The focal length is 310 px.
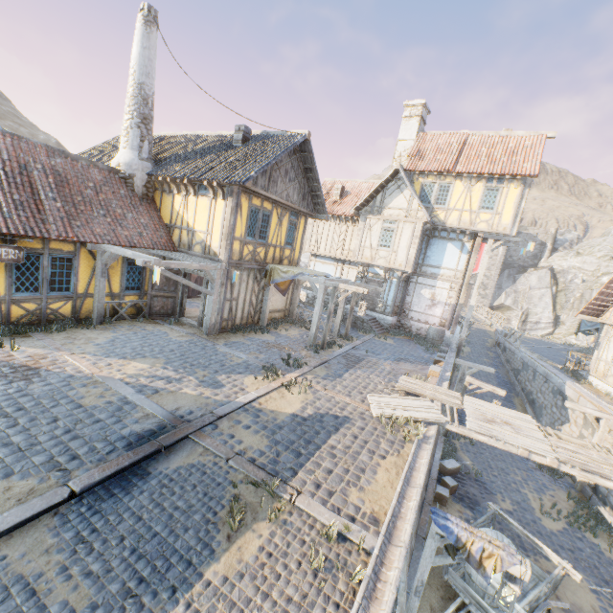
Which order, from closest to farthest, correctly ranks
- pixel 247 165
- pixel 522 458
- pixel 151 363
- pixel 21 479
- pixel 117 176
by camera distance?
pixel 21 479 < pixel 151 363 < pixel 247 165 < pixel 117 176 < pixel 522 458

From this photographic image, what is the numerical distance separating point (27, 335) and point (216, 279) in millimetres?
5898

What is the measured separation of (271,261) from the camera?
1467 cm

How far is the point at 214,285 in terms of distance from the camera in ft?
39.0

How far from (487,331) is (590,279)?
994 inches

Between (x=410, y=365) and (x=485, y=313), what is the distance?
3213 centimetres

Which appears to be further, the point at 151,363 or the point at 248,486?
the point at 151,363

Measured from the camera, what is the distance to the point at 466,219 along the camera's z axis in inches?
688

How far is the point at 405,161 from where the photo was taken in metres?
20.5

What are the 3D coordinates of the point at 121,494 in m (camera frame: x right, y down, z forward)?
(-2.77, 2.81, 4.58)

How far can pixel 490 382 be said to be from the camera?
21.1 meters

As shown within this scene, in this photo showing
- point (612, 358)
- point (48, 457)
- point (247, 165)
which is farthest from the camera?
point (612, 358)

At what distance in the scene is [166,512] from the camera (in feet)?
14.5

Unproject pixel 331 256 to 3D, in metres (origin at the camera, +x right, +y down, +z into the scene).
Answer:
(1.88, -3.73, 22.73)

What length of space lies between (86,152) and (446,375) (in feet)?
72.6

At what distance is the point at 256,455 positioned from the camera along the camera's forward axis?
595cm

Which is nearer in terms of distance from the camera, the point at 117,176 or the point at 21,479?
the point at 21,479

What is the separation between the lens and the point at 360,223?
20.2 metres

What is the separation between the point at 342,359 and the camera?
41.2ft

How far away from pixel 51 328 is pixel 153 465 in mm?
7596

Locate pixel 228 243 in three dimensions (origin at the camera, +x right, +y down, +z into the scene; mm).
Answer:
(-3038, -2442, 11930)

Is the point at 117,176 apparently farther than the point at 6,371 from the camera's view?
Yes

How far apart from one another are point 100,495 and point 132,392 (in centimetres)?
305
